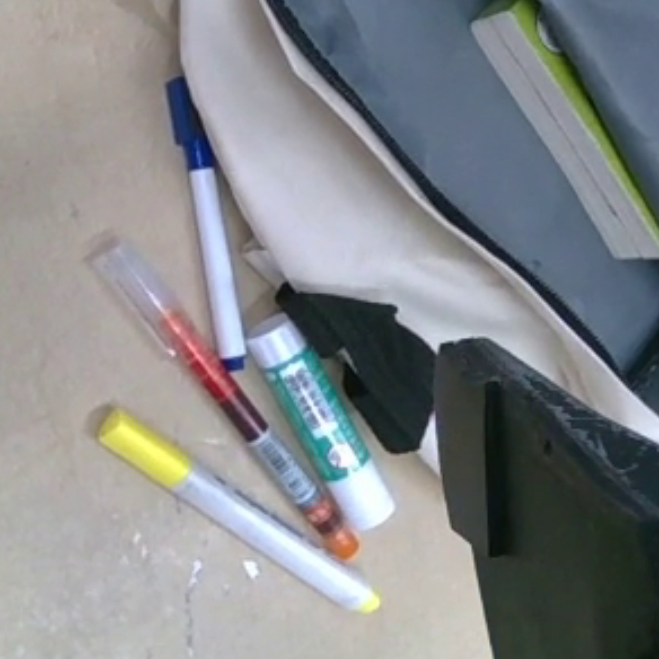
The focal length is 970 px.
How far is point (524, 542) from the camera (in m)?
0.111
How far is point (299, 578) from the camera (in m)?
0.344
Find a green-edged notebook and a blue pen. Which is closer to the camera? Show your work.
Green-edged notebook: at (508, 30), depth ~ 39.5 cm
Blue pen: at (188, 134), depth ~ 34.2 cm
Depths: 34.2 < 39.5
Closer to the camera: blue pen
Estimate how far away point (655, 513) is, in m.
0.082
